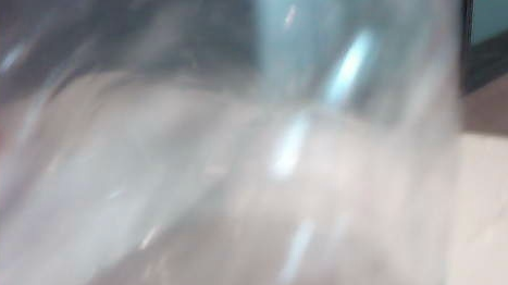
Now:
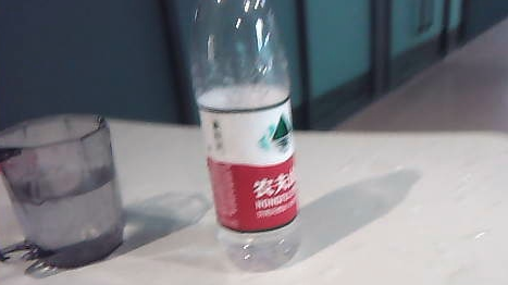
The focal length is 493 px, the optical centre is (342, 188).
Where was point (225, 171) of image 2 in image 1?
out of view
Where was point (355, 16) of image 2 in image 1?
out of view
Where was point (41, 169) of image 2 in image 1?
out of view
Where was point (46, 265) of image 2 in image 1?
out of view
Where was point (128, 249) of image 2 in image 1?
out of view
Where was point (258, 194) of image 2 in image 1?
out of view
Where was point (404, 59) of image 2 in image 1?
out of view
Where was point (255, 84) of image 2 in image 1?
out of view
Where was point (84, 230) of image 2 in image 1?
out of view
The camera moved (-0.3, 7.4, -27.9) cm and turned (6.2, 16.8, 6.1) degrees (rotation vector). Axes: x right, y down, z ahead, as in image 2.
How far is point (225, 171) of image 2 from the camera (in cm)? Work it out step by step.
Match in image 1: out of view, so can't triangulate
Depth by eye ~ 33.6 cm
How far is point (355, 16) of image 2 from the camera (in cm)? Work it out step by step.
Match in image 1: out of view, so can't triangulate
Depth by eye ~ 329.1 cm
